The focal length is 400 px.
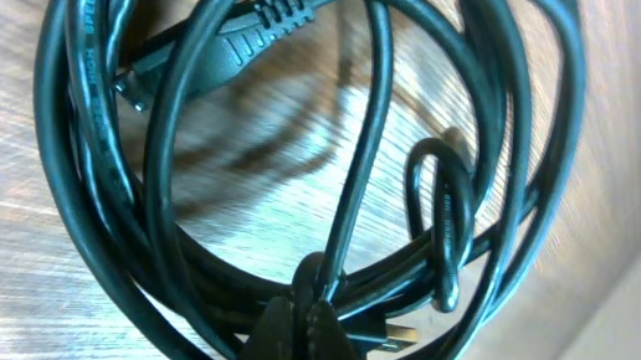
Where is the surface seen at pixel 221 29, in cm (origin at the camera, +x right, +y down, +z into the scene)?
(-2.1, -3.2, 8.4)

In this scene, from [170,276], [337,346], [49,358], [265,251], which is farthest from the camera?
[265,251]

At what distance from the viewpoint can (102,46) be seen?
7.5cm

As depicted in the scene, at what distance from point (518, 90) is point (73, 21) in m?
0.112

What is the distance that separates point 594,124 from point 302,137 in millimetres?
250

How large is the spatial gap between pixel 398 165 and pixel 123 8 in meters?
0.123

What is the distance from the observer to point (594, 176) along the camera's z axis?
0.343 meters

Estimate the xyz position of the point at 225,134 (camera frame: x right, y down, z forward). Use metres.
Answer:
(-0.028, -0.013, 0.117)

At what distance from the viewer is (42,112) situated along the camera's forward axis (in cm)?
7.7

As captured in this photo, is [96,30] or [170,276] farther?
[170,276]

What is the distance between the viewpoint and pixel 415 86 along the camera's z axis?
0.513 ft

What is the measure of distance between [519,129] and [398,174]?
0.061 m

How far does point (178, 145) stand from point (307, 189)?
0.174 ft

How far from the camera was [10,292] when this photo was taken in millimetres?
101

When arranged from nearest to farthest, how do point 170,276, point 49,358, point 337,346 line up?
1. point 337,346
2. point 170,276
3. point 49,358

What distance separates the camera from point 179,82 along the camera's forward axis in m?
0.082

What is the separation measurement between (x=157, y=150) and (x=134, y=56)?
2.1cm

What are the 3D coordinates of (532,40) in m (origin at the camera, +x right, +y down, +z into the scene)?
(0.099, -0.065, 0.190)

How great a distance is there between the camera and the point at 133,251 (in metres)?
0.093

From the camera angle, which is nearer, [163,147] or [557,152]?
[163,147]

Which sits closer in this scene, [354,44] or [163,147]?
[163,147]

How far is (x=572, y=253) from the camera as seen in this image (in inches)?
16.63

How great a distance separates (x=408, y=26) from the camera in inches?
5.48
